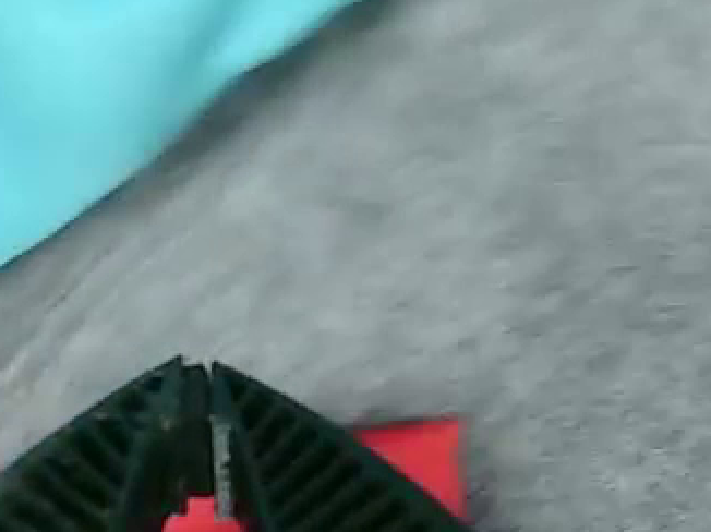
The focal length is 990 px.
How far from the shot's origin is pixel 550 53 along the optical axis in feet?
0.591

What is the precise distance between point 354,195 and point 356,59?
27 mm

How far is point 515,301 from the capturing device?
0.206m

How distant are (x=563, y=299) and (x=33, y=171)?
0.355ft

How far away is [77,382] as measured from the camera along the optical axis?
0.213 meters

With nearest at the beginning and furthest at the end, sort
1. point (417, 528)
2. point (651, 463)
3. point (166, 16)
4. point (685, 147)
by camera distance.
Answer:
1. point (417, 528)
2. point (166, 16)
3. point (685, 147)
4. point (651, 463)

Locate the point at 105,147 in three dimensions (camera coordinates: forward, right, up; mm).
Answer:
(176, -45, 22)

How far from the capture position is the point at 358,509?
0.105 metres

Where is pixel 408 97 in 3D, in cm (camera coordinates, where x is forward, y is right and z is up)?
(18.2, 1.0, 3.1)

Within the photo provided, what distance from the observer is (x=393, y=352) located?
21.2 cm

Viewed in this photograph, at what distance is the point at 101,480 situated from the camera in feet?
0.340

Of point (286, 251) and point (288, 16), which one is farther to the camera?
point (286, 251)

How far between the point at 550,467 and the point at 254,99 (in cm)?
11.0

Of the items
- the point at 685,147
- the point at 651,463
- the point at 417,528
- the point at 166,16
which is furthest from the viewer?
the point at 651,463

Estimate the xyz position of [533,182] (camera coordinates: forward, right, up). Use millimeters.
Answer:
(192, 34, 16)

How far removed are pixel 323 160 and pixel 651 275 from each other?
0.231 ft

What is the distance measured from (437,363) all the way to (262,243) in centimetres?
4.7

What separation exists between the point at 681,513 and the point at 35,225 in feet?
0.522

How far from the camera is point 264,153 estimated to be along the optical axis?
0.613 ft

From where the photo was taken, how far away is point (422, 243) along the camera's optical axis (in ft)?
0.651

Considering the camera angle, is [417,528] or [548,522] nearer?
[417,528]

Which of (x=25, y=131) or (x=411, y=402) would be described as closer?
(x=25, y=131)

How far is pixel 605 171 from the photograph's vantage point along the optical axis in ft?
0.630
